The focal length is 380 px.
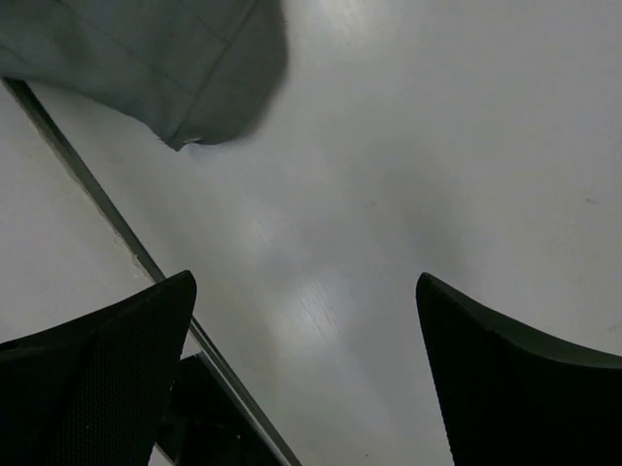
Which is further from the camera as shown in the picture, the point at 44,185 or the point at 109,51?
the point at 44,185

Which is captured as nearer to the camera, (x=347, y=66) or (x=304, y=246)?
(x=347, y=66)

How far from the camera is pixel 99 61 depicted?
217 millimetres

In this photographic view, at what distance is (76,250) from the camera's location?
33.4 centimetres

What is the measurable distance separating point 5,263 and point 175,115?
24.6 cm

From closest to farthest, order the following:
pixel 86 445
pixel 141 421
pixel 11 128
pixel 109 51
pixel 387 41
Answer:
pixel 86 445, pixel 141 421, pixel 109 51, pixel 387 41, pixel 11 128

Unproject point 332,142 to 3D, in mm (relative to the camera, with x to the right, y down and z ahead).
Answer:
(10, -65, 283)

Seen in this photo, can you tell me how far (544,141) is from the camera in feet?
0.88

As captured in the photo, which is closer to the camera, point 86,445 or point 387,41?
point 86,445

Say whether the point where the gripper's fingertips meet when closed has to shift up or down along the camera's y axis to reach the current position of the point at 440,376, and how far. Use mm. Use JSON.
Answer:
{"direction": "down", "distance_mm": 26}

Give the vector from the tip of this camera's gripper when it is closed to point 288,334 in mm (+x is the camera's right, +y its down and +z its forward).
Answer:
(-23, 77, 203)

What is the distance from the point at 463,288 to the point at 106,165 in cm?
31.1

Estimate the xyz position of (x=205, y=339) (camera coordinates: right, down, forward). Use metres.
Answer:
(-0.110, 0.105, 0.366)

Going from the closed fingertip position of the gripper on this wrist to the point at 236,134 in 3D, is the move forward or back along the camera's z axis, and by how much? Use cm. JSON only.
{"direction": "forward", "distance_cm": 12.5}

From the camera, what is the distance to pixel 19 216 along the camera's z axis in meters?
0.33

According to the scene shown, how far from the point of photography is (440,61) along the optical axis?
0.26 meters

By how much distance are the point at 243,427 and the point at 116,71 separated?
347 mm

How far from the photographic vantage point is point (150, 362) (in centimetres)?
10.8

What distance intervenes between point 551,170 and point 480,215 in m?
0.06

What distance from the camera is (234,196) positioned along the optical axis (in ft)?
1.00

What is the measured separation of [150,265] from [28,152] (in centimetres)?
13.0

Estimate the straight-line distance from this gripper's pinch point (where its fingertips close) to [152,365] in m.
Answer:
0.06

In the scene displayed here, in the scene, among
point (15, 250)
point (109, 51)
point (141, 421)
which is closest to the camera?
point (141, 421)

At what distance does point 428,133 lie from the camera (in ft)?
0.90

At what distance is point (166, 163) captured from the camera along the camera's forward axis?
0.30 metres

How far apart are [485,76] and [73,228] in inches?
13.68

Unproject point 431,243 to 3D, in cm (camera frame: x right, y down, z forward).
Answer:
(9.0, 1.0, 30.6)
